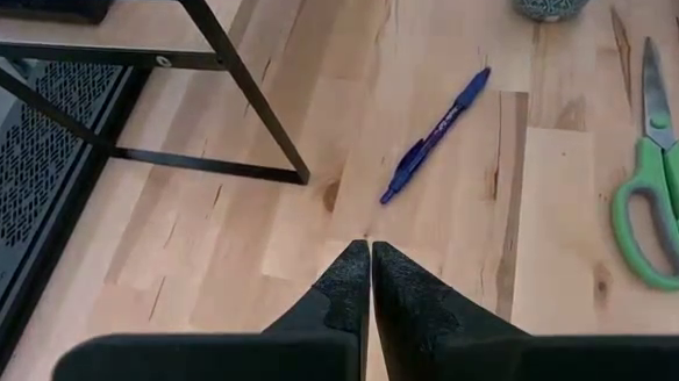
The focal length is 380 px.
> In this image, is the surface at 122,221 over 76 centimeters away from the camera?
no
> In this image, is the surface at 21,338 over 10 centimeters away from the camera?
yes
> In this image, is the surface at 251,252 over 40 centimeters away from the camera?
no
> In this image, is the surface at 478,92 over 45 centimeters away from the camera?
no
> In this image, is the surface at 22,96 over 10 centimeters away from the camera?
yes
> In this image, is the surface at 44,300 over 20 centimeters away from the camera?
yes
